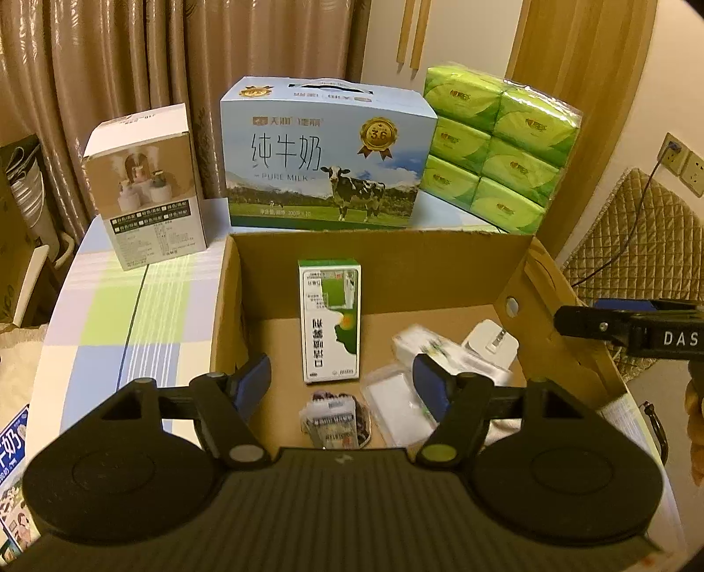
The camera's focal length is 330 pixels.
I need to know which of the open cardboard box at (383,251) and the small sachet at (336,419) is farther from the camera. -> The open cardboard box
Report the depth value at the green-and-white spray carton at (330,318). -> About 294 millimeters
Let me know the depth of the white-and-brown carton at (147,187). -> About 324 millimeters
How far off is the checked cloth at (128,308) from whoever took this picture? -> About 348 millimeters
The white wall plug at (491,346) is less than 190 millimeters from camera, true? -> No
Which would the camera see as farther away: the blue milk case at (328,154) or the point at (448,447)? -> The blue milk case at (328,154)
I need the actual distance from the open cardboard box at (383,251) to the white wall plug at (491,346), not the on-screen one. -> About 164 millimeters
